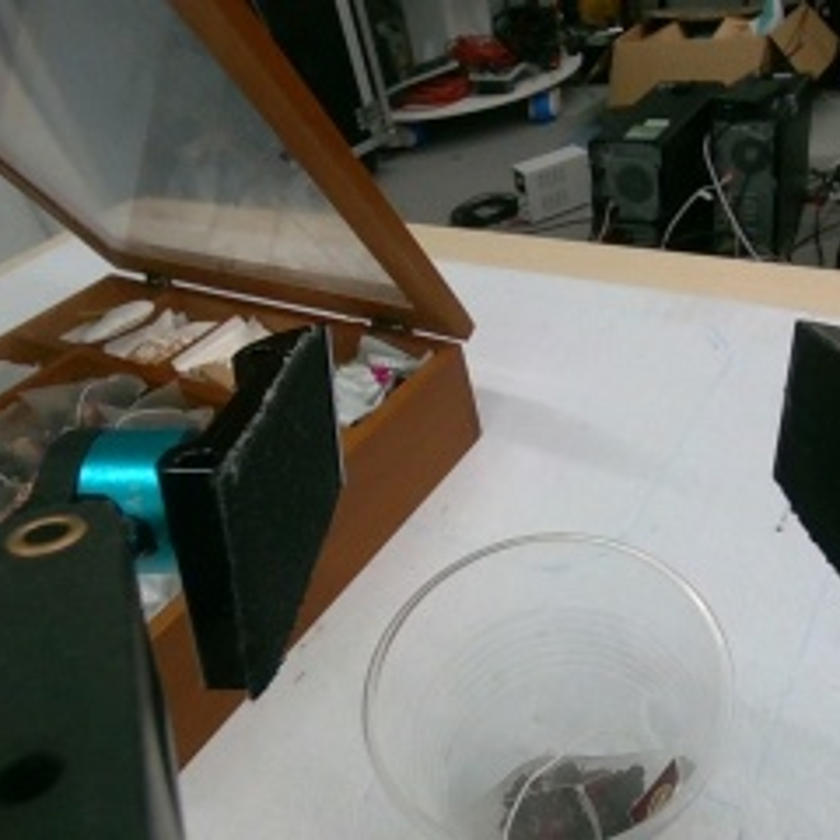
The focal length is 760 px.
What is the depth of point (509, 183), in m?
2.374
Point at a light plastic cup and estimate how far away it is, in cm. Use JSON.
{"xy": [547, 663], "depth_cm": 18.5}
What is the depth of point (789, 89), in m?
1.624
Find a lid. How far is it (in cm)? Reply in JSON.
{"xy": [96, 92], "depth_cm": 27.4}
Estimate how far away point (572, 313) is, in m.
0.425
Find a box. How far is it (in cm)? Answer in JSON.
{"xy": [148, 117], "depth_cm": 27.4}
